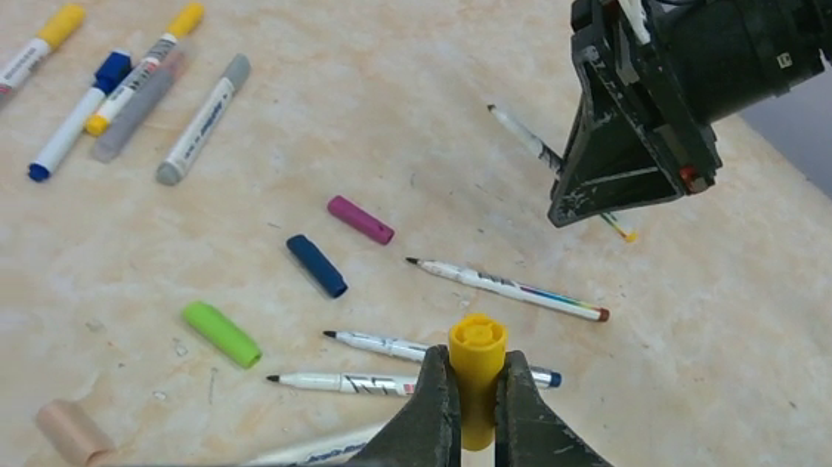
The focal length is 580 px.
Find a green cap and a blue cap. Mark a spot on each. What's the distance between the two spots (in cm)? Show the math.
Green cap: at (220, 334), depth ≈ 27.7 cm
Blue cap: at (318, 266), depth ≈ 31.8 cm
Offset across the image ≈ 5.0 cm
Depth offset = 31.8 - 27.7 = 4.1 cm
Total distance = √(offset across the image² + depth offset²) = √(5.0² + 4.1²) = 6.5 cm
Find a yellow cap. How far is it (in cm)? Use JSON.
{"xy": [478, 337], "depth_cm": 12.2}
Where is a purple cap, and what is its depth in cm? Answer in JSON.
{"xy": [361, 217], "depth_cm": 34.9}
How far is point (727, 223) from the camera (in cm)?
50.2
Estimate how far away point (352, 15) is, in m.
0.482
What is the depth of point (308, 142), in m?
0.381
